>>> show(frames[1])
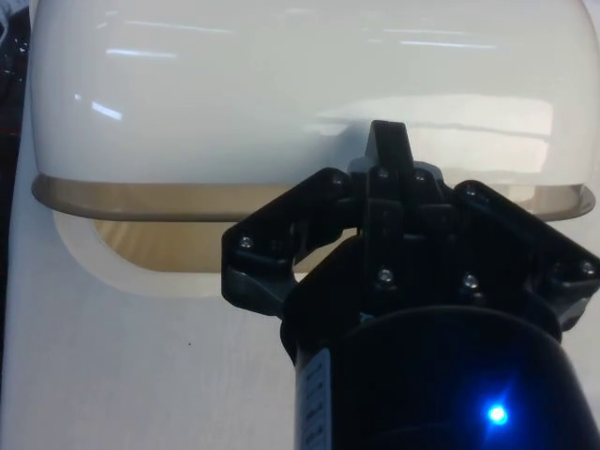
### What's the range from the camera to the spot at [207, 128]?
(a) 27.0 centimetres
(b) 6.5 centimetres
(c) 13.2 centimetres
(a) 27.0 centimetres

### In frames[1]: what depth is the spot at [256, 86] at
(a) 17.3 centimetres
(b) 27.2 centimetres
(b) 27.2 centimetres

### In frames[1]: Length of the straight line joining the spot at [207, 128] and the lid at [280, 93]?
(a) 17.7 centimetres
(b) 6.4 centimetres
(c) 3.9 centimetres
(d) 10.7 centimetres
(c) 3.9 centimetres

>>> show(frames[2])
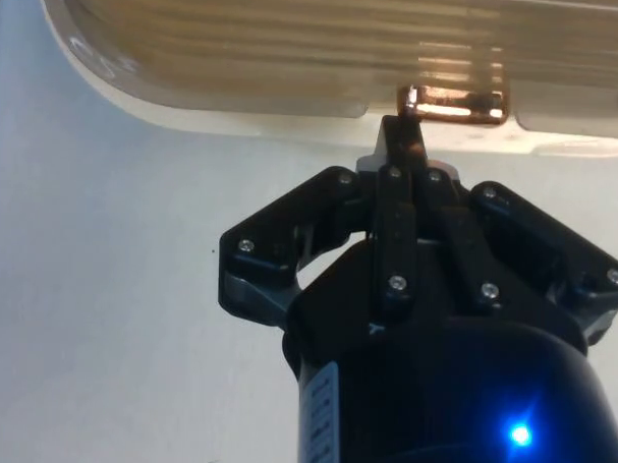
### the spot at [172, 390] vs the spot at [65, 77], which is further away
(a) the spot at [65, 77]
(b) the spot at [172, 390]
(b) the spot at [172, 390]

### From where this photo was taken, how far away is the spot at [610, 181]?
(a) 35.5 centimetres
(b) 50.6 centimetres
(b) 50.6 centimetres

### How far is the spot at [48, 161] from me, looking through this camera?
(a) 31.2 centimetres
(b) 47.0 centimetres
(b) 47.0 centimetres

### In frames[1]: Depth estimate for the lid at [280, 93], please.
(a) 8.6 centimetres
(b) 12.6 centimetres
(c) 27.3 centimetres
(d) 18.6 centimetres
(c) 27.3 centimetres

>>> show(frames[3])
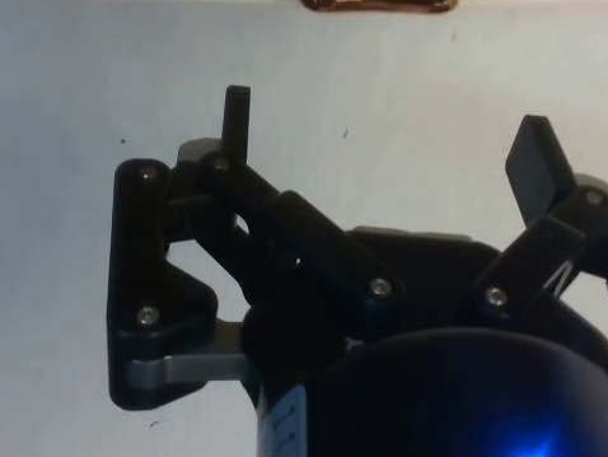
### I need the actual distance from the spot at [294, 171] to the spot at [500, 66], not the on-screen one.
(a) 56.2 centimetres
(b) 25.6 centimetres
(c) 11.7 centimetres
(c) 11.7 centimetres

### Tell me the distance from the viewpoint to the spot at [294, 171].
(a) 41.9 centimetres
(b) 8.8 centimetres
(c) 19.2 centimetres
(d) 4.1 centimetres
(a) 41.9 centimetres

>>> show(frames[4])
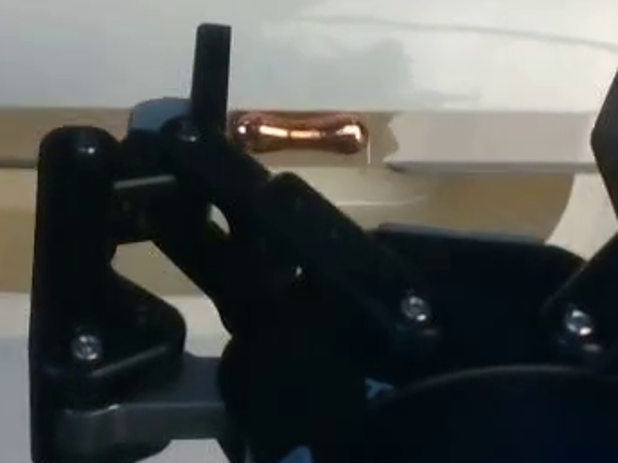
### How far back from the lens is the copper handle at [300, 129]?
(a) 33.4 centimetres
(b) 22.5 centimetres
(a) 33.4 centimetres

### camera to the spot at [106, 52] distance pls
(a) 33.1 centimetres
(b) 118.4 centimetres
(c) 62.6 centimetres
(a) 33.1 centimetres

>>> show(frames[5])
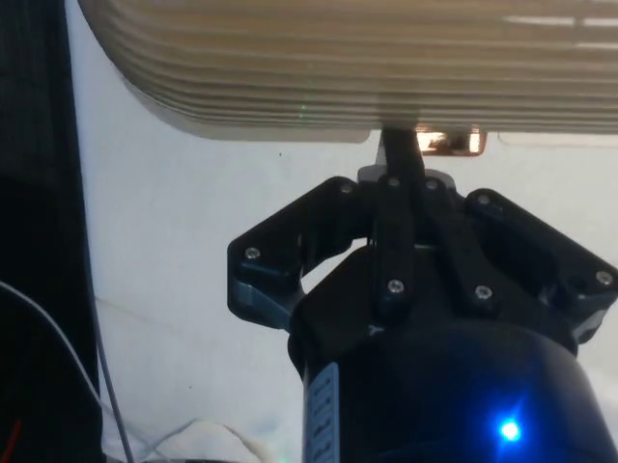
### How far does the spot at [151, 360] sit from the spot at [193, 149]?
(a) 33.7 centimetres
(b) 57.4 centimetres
(a) 33.7 centimetres

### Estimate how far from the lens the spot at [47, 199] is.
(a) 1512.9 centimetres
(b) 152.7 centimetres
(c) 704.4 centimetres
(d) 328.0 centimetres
(b) 152.7 centimetres

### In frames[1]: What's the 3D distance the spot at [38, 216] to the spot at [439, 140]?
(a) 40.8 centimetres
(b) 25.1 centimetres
(a) 40.8 centimetres

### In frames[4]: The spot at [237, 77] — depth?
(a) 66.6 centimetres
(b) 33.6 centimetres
(b) 33.6 centimetres

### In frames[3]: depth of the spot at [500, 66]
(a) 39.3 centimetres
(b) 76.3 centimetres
(a) 39.3 centimetres

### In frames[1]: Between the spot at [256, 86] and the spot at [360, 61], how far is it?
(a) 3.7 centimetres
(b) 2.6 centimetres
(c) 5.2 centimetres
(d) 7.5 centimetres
(c) 5.2 centimetres

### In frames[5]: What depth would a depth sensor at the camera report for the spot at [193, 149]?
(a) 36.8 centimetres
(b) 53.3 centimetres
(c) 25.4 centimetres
(b) 53.3 centimetres

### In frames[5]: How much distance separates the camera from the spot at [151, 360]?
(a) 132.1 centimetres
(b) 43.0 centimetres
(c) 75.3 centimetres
(c) 75.3 centimetres

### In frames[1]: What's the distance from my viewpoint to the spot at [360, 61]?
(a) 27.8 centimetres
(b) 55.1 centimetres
(a) 27.8 centimetres

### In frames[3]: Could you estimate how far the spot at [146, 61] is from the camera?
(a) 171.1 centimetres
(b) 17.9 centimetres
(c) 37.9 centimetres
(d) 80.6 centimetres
(c) 37.9 centimetres

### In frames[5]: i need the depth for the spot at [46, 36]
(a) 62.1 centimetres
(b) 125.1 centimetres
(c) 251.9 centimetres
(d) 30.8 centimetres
(b) 125.1 centimetres

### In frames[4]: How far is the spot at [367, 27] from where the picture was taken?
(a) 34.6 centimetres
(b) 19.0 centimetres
(a) 34.6 centimetres

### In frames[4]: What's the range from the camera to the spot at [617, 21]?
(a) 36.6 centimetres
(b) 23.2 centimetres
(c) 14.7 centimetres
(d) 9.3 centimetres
(a) 36.6 centimetres

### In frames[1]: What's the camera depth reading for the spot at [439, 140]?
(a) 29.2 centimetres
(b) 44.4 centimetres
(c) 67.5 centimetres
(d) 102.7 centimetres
(a) 29.2 centimetres

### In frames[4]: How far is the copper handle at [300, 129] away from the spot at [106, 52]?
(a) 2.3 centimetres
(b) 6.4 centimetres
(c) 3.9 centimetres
(b) 6.4 centimetres

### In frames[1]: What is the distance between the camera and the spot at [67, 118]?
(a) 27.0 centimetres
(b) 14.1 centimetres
(a) 27.0 centimetres

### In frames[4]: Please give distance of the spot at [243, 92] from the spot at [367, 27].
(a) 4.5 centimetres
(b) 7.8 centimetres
(a) 4.5 centimetres

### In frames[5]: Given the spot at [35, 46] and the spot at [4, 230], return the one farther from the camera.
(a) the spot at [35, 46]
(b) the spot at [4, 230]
(b) the spot at [4, 230]

